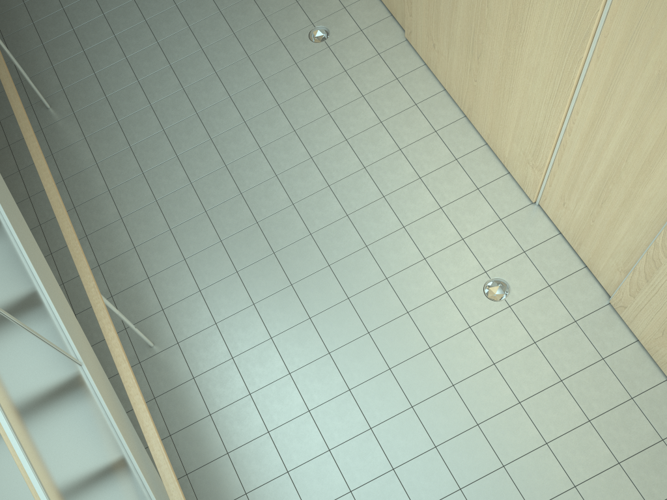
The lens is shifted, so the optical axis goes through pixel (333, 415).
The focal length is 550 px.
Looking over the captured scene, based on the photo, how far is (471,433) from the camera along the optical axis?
12.2ft

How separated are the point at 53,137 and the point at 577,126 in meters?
4.33

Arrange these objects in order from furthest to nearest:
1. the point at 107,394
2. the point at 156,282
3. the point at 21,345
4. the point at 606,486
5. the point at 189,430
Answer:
the point at 156,282 → the point at 189,430 → the point at 606,486 → the point at 107,394 → the point at 21,345

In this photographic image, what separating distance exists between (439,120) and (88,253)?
3.06 metres

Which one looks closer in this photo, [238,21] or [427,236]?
[427,236]

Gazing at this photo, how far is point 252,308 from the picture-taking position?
13.8 ft

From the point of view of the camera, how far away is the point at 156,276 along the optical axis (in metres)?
4.38

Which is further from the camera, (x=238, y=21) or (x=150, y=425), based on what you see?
(x=238, y=21)

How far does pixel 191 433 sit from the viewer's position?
3971 mm

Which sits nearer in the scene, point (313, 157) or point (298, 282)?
point (298, 282)

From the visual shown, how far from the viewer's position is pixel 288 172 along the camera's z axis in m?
4.51

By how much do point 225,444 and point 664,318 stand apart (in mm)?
2960

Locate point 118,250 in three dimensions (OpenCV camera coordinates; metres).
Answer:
(-1.74, -1.34, 4.49)

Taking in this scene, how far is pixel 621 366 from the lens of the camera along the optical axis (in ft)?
12.2

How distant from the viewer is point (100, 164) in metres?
4.77

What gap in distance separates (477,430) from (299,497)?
50.5 inches

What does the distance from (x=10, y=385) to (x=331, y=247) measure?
273 cm

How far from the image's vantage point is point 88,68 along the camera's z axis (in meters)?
5.11

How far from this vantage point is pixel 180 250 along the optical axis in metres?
4.42

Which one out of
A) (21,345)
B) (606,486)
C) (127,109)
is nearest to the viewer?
(21,345)

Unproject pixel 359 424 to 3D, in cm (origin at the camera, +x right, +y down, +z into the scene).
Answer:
(18, 6, 384)

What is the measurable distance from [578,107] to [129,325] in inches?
124

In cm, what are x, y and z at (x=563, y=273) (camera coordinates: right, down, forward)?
(165, -102, 397)
